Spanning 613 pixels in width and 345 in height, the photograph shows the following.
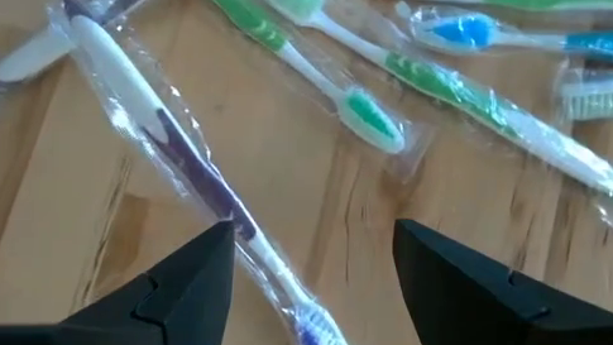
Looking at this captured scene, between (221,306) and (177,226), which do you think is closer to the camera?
(221,306)

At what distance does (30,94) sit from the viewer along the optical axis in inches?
6.60

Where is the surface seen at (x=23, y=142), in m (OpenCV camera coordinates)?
(-0.120, -0.013, 0.165)

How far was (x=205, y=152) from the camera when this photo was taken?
169mm

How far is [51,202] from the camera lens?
16.3cm

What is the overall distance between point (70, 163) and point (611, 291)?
0.739ft

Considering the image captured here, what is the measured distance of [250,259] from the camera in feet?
0.528

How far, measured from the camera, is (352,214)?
16.9cm

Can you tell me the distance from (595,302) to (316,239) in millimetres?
113

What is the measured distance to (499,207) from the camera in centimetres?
17.2

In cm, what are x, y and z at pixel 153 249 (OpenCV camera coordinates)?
(-6.2, 3.1, 16.3)

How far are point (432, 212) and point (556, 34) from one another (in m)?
0.094

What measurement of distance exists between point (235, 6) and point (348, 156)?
0.263ft

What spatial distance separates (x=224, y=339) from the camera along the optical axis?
16.0 centimetres

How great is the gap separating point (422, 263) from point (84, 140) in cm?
14.5

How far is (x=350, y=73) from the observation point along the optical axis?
0.174 meters

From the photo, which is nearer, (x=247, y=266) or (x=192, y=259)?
(x=192, y=259)

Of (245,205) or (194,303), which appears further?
(245,205)

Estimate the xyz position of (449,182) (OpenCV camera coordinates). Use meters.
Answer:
(0.058, 0.004, 0.173)

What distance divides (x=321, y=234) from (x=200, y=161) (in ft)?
0.187

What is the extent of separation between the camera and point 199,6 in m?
0.176
